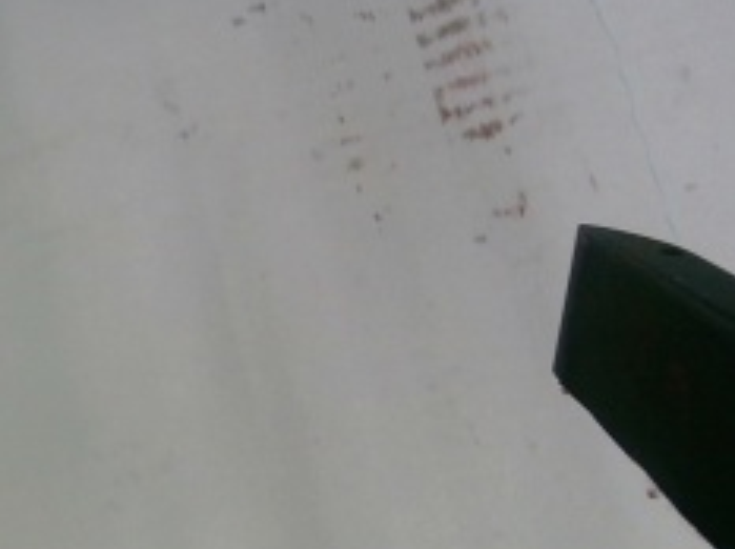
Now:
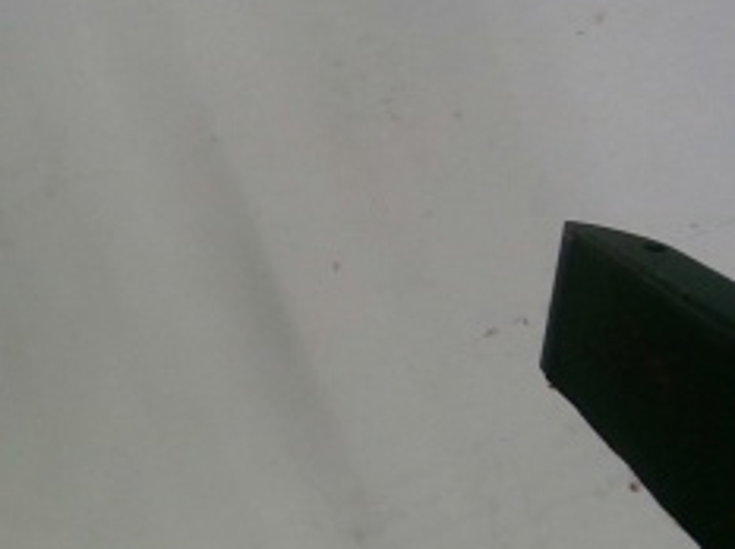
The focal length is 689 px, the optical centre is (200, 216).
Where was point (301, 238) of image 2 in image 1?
[381, 547]
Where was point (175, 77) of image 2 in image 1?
[286, 382]
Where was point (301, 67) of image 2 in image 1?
[397, 390]
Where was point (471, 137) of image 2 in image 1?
[542, 475]
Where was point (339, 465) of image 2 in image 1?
out of view
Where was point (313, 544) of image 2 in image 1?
out of view
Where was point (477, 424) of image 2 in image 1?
out of view
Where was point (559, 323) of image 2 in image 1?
on the gripper
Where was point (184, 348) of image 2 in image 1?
out of view
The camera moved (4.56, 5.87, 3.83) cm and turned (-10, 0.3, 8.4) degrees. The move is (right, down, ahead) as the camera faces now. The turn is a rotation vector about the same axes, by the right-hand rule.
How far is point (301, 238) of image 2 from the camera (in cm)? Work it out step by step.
Match in image 1: (381, 547)
Lens distortion: small
Corrected for the turn = (381, 547) rotated by (10, -0.3, -8.4) degrees = (401, 382)
Shift in y = 382 − 238 = 144 px
Pixels from centre = 382 − 216 = 166 px
Depth = (focal length × move down − pixels from centre × move ahead) / shift = (689 × 5.87 − 166 × 3.83) / 144 = (4044.43 − 635.78) / 144 = 3408.65 / 144 = 23.7 cm
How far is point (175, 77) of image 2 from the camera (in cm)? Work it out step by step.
Match in image 1: (286, 382)
Lens distortion: small
Corrected for the turn = (286, 382) rotated by (10, -0.3, -8.4) degrees = (294, 245)
Shift in y = 245 − 77 = 168 px
Pixels from centre = 245 − 216 = 29 px
Depth = (focal length × move down − pixels from centre × move ahead) / shift = (689 × 5.87 − 29 × 3.83) / 168 = (4044.43 − 111.07) / 168 = 3933.36 / 168 = 23.4 cm
